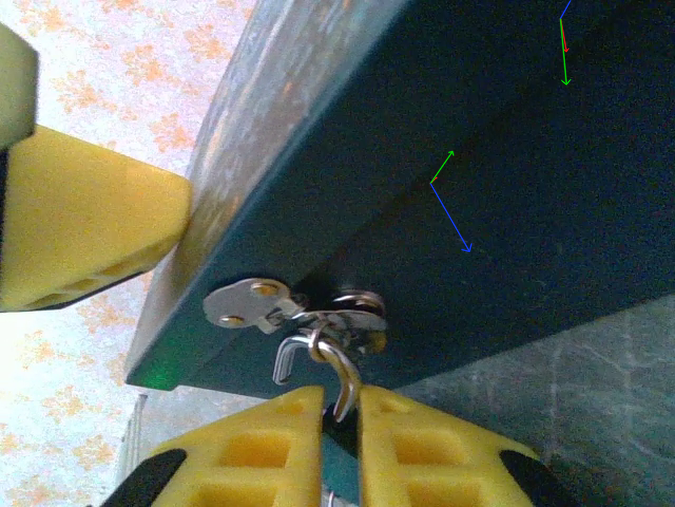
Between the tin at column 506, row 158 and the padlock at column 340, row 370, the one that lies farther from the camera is the padlock.
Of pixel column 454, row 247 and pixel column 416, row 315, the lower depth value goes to pixel column 454, row 247.
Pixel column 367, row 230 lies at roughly 0.062 m from the camera.
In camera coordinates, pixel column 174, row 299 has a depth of 0.084 m.
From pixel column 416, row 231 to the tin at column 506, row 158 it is 0.017 m.
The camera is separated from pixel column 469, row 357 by 0.104 m.
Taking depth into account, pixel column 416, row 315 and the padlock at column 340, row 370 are 0.019 m apart.
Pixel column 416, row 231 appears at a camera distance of 0.061 m.
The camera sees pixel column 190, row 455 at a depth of 0.064 m.
